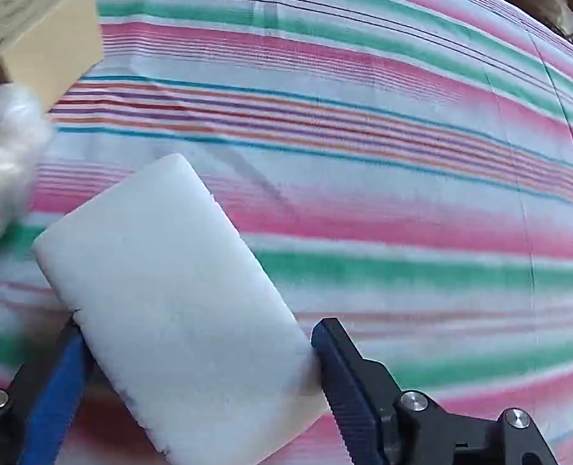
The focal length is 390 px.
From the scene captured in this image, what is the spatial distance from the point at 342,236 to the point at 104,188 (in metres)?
0.100

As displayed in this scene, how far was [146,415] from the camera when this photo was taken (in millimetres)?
95

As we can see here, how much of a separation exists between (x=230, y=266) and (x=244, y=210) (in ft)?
0.155

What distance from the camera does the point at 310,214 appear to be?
162 millimetres

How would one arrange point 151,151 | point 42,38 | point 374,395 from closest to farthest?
point 374,395, point 42,38, point 151,151

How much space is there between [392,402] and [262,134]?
124 mm

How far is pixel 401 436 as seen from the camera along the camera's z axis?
0.075 metres

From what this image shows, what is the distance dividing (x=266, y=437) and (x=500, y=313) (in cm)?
13.8

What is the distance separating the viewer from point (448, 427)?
0.074 meters

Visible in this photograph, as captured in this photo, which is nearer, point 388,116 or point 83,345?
point 83,345

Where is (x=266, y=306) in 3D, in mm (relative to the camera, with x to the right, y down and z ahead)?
(-5, 22, 111)

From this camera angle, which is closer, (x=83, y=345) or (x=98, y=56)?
(x=83, y=345)

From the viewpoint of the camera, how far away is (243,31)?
185 mm

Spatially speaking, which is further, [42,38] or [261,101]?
[261,101]

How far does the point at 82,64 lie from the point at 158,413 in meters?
0.151

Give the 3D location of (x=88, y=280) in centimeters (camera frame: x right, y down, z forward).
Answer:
(-5.6, 1.4, 10.0)

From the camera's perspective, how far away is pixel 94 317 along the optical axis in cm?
9.7

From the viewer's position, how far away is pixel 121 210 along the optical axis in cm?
10.8

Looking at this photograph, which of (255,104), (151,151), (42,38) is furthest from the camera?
(255,104)

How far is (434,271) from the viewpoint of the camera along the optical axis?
170 millimetres

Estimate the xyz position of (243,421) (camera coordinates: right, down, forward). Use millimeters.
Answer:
(-10, 54, 101)

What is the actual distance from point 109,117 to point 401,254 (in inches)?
5.61

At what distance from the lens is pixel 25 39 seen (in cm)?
10.4
